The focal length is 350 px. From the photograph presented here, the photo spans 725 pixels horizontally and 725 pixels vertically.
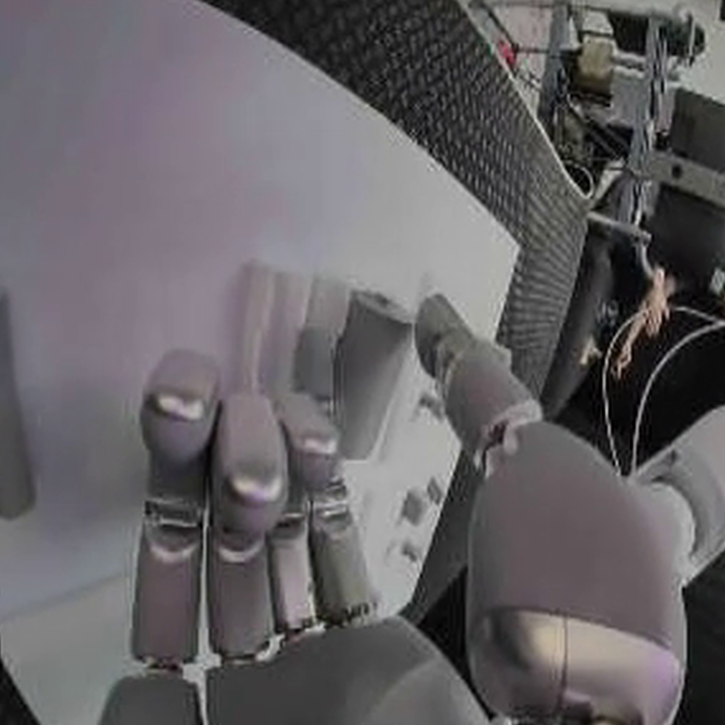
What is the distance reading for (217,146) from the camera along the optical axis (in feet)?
0.33

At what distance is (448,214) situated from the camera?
203 millimetres

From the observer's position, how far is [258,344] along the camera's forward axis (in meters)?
0.13

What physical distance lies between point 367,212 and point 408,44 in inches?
2.91

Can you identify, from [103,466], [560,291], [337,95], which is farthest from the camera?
[560,291]

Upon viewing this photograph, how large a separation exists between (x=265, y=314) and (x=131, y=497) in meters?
0.08

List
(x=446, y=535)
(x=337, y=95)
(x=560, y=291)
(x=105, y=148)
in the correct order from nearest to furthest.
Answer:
(x=105, y=148) < (x=337, y=95) < (x=446, y=535) < (x=560, y=291)

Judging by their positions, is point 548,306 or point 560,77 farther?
point 560,77

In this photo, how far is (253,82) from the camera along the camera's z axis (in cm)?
10.0

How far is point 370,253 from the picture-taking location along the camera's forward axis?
16.3cm

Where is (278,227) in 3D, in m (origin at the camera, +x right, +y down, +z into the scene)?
(-0.032, -0.041, 0.125)

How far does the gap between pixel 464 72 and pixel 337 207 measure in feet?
0.40

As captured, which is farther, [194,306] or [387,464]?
[387,464]

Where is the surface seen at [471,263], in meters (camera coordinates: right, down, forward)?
(0.080, -0.060, 0.242)

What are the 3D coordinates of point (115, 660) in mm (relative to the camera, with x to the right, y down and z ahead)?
(-114, 102, 105)

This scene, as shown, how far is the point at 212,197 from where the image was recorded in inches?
4.06

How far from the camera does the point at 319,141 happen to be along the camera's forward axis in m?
0.13

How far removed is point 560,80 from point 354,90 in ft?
3.88

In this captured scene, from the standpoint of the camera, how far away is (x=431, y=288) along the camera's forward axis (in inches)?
8.28

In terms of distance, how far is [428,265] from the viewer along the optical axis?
202mm

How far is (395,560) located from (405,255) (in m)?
0.24

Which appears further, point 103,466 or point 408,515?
point 408,515

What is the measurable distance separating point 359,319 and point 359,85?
83mm
